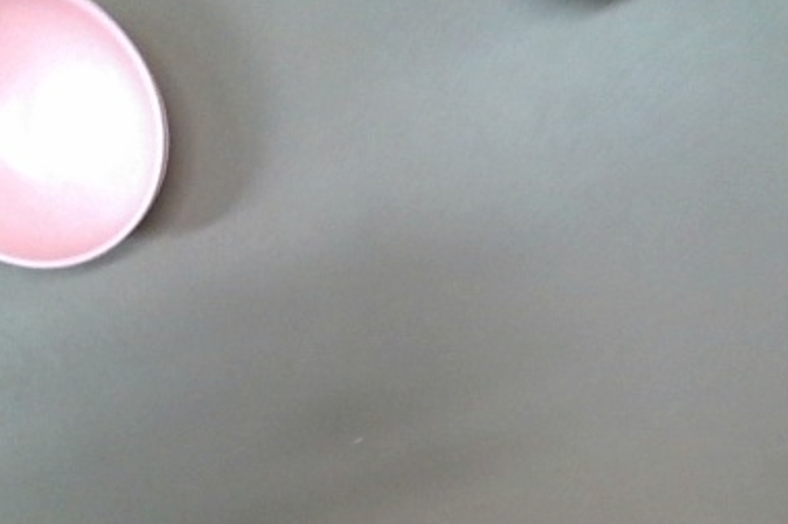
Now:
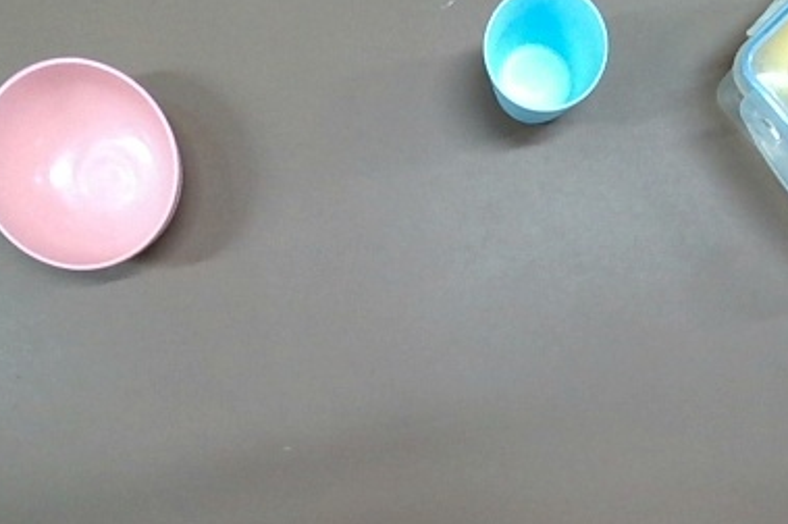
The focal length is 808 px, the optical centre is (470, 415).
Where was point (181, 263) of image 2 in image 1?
[187, 229]
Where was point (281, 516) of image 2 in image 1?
[363, 520]
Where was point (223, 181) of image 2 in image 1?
[220, 113]
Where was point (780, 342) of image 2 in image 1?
out of view
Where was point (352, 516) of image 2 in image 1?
[448, 509]
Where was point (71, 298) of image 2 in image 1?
[58, 294]
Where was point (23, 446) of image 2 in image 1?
[42, 479]
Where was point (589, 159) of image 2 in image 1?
[706, 7]
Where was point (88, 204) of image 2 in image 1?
[52, 171]
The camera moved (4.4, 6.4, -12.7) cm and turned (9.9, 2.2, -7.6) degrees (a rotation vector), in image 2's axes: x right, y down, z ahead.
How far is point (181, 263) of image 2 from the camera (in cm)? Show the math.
In image 1: (187, 229)
Lens distortion: small
Corrected for the turn = (187, 229) rotated by (-9.9, -2.2, 7.6) degrees = (178, 333)
Parallax in y = 333 - 263 = 70 px
Pixels from centre = 333 - 415 = -82 px
Depth = (focal length * move down - pixels from centre * move ahead) / parallax = (808 * 6.4 - (-82) * (-12.7)) / 70 = (5171.2 - 1041.4) / 70 = 4129.8 / 70 = 59.0 cm
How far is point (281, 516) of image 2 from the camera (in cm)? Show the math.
In image 1: (363, 520)
Lens distortion: small
Corrected for the turn = (363, 520) rotated by (-9.9, -2.2, 7.6) degrees = (304, 649)
Parallax in y = 649 - 516 = 133 px
Pixels from centre = 649 - 415 = 234 px
Depth = (focal length * move down - pixels from centre * move ahead) / parallax = (808 * 6.4 - 234 * (-12.7)) / 133 = (5171.2 - (-2971.8)) / 133 = 8143 / 133 = 61.2 cm
